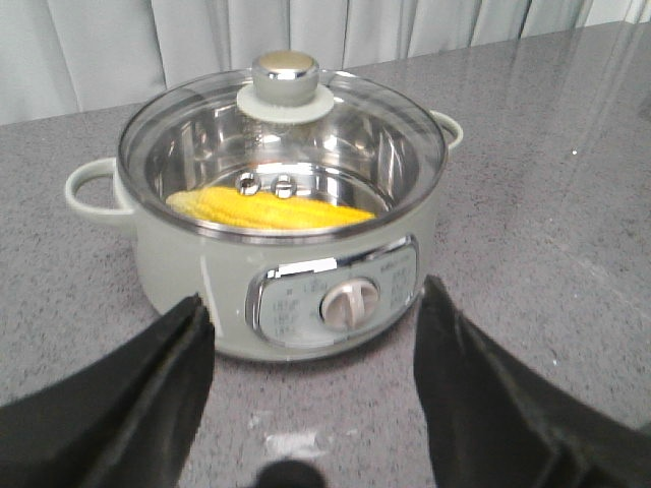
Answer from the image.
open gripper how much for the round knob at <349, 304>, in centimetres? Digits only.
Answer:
3.9
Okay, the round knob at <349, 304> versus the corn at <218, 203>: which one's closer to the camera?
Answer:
round knob
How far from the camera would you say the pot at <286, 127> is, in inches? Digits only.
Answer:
12.9
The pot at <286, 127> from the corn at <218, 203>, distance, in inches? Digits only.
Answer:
3.6
